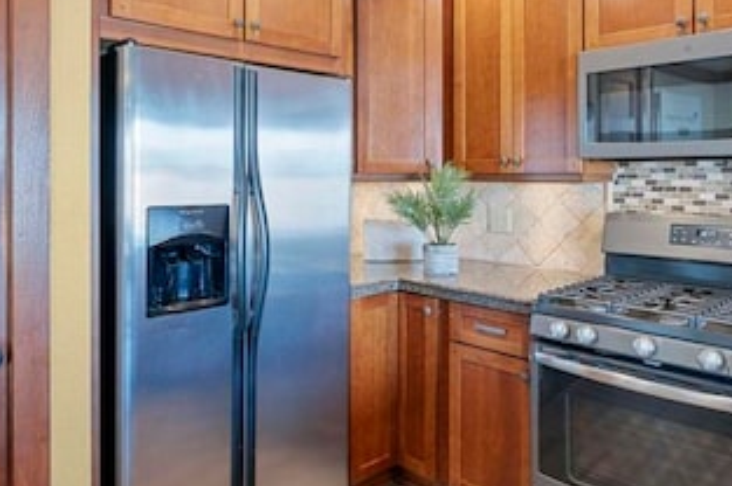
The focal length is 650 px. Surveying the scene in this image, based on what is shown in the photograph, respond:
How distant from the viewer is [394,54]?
121 inches

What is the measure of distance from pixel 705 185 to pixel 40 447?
98.0 inches

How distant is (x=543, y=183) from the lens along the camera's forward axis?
311 cm

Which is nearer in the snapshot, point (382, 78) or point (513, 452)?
point (513, 452)

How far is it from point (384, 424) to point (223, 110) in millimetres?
1602

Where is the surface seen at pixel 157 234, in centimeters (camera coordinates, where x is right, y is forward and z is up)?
(-64, 195, 3)

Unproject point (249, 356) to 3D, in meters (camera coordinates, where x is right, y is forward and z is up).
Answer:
(-0.40, 2.24, -0.38)

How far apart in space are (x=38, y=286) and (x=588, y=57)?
2111 mm

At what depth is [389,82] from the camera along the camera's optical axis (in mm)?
3084

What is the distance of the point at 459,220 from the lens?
9.74 feet

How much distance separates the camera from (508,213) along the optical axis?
3.29 meters

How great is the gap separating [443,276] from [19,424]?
1.74 metres

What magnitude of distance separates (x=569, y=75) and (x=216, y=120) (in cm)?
148

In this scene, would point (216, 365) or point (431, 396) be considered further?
point (431, 396)

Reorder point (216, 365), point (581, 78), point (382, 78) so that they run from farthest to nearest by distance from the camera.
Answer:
point (382, 78)
point (581, 78)
point (216, 365)

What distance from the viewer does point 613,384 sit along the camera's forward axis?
2145 mm

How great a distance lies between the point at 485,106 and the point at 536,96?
265 mm

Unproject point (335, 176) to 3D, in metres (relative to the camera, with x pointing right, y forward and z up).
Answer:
(-0.12, 2.42, 0.26)

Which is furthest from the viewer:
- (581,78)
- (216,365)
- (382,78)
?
(382,78)

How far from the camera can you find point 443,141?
10.3 feet

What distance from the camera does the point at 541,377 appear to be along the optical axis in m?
2.34

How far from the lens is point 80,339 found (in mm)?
1866

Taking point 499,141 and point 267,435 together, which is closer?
point 267,435
